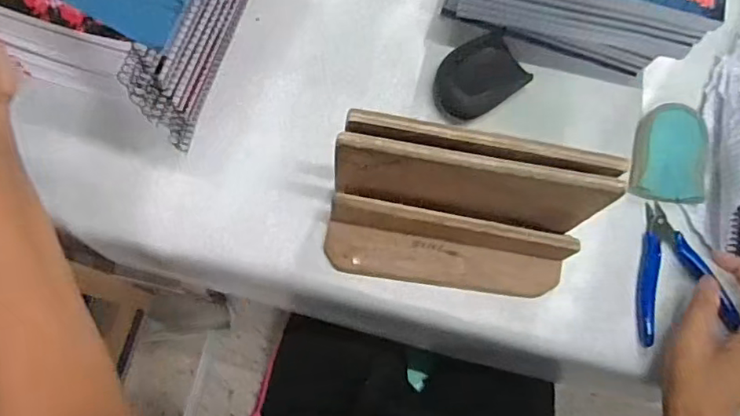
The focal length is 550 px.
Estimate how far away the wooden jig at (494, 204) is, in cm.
42.9
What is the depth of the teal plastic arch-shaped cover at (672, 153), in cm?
50.3
